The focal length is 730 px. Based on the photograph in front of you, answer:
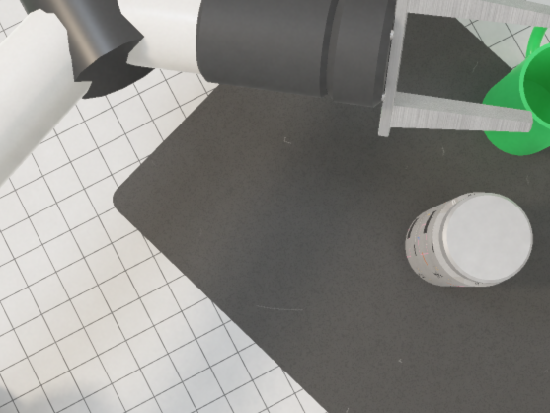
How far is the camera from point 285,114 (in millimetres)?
619

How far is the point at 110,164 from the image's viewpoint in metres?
0.613

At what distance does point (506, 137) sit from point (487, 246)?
139 mm

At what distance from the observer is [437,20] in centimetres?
63.0

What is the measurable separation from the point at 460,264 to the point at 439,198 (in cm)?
13.8

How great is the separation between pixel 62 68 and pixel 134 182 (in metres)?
0.222

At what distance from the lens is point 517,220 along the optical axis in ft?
1.599

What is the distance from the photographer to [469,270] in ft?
1.586

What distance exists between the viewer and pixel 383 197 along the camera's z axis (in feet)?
2.011

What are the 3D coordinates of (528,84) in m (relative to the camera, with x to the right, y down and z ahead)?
(0.215, -0.103, 0.621)

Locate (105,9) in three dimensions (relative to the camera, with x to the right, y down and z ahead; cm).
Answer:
(-9.1, -10.5, 39.3)

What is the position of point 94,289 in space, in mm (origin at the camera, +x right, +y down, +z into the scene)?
(-148, 68, 602)

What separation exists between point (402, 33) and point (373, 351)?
0.303 m

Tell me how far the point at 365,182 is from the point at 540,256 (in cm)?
15.8

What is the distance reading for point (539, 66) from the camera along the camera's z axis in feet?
1.919

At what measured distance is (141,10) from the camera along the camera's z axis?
0.395m

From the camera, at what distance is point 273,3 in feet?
1.251

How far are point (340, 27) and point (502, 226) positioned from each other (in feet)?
0.639
